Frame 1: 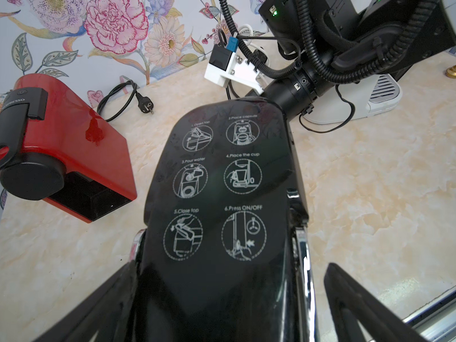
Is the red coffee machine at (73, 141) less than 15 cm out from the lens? no
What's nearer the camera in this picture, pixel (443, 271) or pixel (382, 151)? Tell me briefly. pixel (443, 271)
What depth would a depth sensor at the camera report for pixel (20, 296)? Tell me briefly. 35.1 cm.
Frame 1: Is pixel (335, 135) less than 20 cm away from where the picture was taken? no
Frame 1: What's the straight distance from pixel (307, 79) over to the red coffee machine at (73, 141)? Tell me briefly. Around 35.0 cm.
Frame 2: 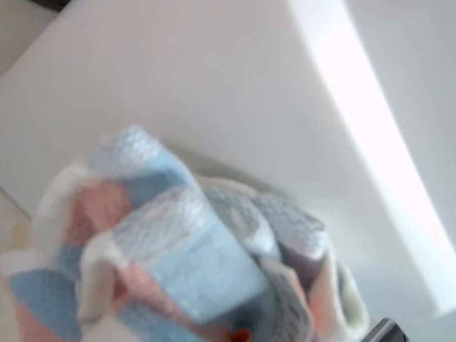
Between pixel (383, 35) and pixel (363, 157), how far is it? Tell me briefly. Somewhere around 1.9 cm.
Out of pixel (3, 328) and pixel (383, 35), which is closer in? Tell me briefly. Should be pixel (383, 35).
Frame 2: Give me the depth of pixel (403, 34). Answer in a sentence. The depth is 5.1 cm.
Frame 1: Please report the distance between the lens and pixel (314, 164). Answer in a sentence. I'd say 36.8 cm.
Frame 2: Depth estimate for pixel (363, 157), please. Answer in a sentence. I'd say 5.9 cm.
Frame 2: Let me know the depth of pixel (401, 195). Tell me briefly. Depth: 6.1 cm.
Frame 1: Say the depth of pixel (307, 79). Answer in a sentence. The depth is 22.5 cm.
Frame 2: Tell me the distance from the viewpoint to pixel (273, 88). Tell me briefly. Around 5.9 cm.
